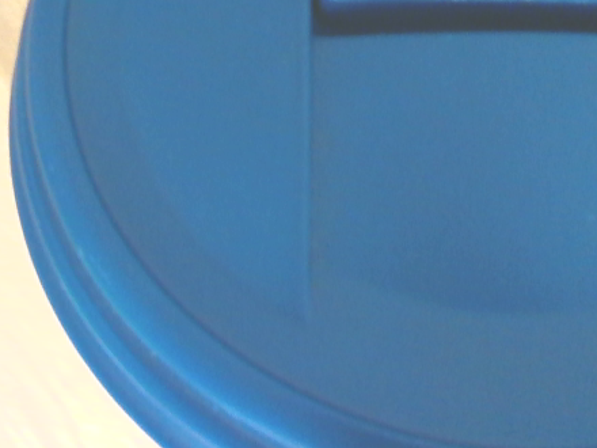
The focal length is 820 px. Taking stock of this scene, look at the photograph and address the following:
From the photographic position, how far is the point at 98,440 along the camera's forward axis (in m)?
0.388

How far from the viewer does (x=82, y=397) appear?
379 mm

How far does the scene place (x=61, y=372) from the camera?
0.373 meters

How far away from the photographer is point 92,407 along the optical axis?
0.382 meters

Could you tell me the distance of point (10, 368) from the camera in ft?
1.202

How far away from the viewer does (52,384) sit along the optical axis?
14.71 inches

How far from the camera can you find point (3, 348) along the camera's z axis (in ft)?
1.190
